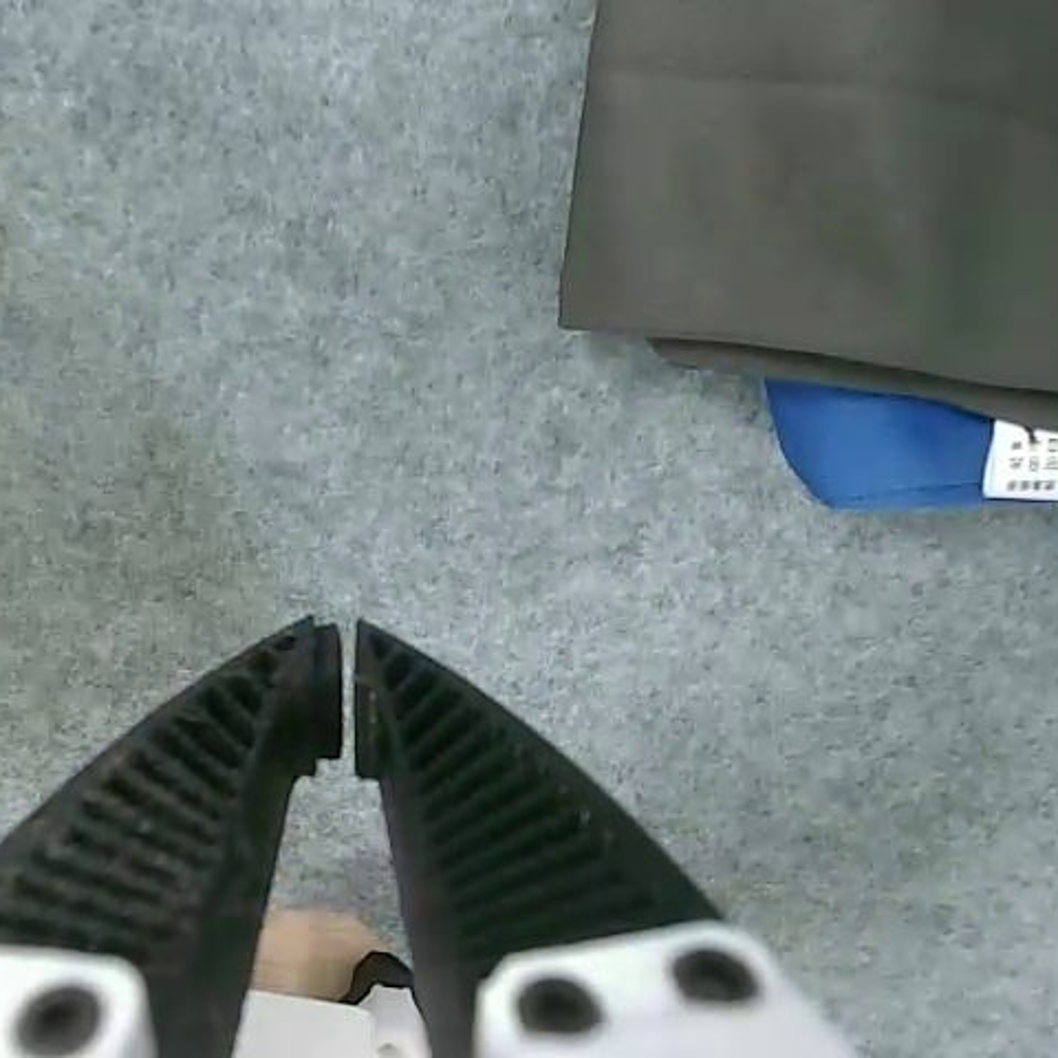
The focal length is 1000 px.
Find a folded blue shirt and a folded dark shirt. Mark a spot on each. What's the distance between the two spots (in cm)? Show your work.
Folded blue shirt: pixel (900, 441), depth ≈ 17.8 cm
Folded dark shirt: pixel (856, 177), depth ≈ 15.9 cm
Offset across the image ≈ 4.4 cm
Depth offset = 17.8 − 15.9 = 1.9 cm
Distance = √(offset across the image² + depth offset²) = √(4.4² + 1.9²) = 4.8 cm
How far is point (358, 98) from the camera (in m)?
0.189
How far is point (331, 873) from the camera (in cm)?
25.2
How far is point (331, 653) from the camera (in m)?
0.127
